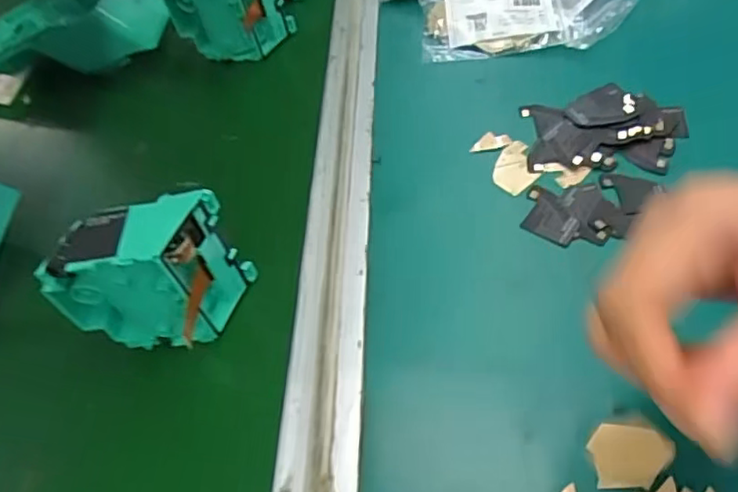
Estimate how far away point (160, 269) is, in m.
0.277
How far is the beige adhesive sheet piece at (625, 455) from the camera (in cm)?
25.7
